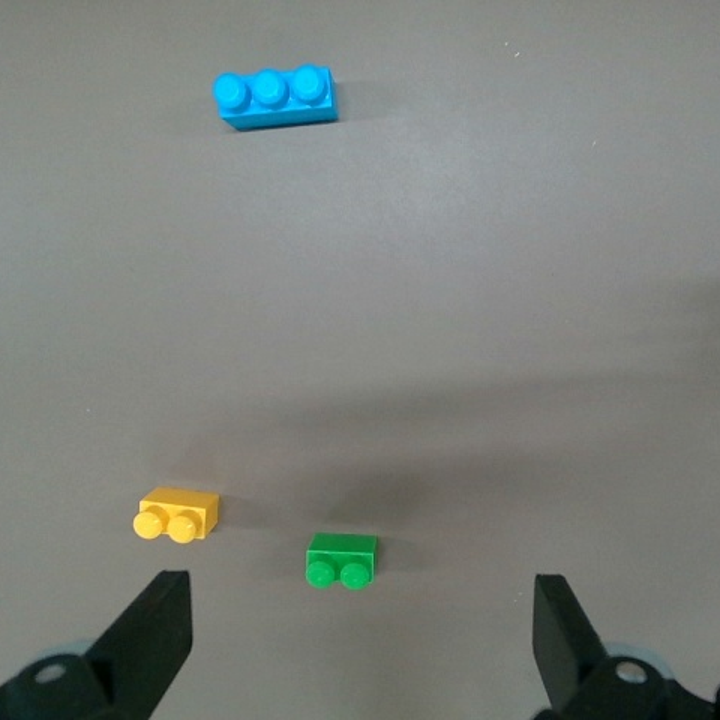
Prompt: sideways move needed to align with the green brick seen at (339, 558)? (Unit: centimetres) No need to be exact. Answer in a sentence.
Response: The lateral move that lines the hand up with the green brick seen at (339, 558) is 5 centimetres to the left.

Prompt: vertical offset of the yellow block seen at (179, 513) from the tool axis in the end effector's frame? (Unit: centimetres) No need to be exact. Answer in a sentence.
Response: In the gripper's own frame, the vertical correction needed to align with the yellow block seen at (179, 513) is 11 centimetres down.

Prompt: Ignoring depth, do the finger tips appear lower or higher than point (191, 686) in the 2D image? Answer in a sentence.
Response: The finger tips are higher in the 2D image.

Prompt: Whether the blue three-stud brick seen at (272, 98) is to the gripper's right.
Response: no

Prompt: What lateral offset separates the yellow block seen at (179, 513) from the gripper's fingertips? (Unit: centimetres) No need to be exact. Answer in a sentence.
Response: I need to move sideways to line up with the yellow block seen at (179, 513), and the move is 20 centimetres to the left.

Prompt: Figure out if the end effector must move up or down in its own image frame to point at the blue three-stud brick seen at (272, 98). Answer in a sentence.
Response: Pointing the TCP at the blue three-stud brick seen at (272, 98) means moving it in the image up.

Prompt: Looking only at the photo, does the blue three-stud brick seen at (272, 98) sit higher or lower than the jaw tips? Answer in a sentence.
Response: In the photo, the blue three-stud brick seen at (272, 98) appears higher than the jaw tips.

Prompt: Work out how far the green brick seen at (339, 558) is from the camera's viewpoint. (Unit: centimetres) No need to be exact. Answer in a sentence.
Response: In camera coordinates, the green brick seen at (339, 558) has a depth of 54 centimetres.

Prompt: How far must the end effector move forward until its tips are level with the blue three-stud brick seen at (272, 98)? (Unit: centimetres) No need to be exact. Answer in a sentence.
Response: The forward distance from the fingertips along the gripper's axis to the blue three-stud brick seen at (272, 98) is 32 centimetres.

